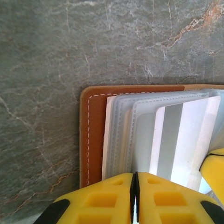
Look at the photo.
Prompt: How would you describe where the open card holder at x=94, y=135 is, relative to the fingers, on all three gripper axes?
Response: left 1.7 centimeters, up 2.9 centimeters, back 0.2 centimeters

